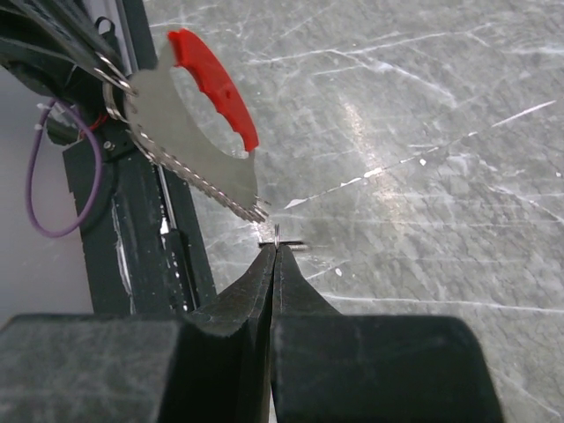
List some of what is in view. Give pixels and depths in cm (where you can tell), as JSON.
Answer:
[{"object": "keys", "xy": [194, 132], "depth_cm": 20.6}, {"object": "keyring", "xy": [278, 236]}]

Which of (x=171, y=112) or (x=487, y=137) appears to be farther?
(x=487, y=137)

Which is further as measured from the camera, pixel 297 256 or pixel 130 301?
pixel 130 301

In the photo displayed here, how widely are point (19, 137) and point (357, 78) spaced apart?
0.49m

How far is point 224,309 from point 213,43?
45.8 centimetres

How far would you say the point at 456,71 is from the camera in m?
0.37

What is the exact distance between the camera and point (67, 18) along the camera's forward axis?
14.4 centimetres

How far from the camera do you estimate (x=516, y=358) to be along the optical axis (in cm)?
30.0

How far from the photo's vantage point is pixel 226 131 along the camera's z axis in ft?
1.39

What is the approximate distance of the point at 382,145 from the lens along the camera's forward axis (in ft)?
1.22

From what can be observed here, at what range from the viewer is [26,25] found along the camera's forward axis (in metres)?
0.17

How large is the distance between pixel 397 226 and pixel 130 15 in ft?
1.60

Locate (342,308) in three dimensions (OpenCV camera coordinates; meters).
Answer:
(0.054, 0.099, 0.344)

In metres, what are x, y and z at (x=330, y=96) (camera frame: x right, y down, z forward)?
(0.048, -0.130, 0.399)

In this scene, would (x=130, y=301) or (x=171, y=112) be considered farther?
(x=130, y=301)

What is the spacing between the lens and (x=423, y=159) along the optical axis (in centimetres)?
35.7

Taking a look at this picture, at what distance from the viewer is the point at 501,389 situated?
0.30m

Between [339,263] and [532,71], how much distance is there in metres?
0.28
